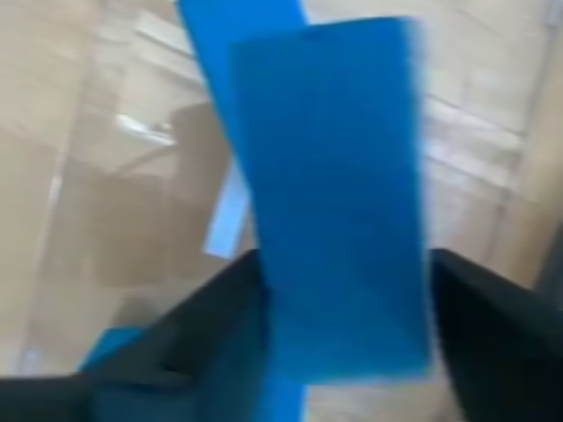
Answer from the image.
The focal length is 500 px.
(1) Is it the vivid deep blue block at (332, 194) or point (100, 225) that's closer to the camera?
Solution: vivid deep blue block at (332, 194)
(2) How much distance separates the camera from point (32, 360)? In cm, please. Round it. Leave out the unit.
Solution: 17
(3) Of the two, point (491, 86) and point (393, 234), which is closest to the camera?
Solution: point (393, 234)
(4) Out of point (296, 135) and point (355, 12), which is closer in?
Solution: point (296, 135)
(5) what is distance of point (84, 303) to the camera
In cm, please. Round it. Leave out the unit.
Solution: 17
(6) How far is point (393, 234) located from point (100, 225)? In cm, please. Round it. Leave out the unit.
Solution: 11
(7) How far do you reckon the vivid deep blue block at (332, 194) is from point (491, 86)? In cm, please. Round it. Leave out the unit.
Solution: 12
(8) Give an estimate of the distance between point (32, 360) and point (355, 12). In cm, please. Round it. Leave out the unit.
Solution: 16
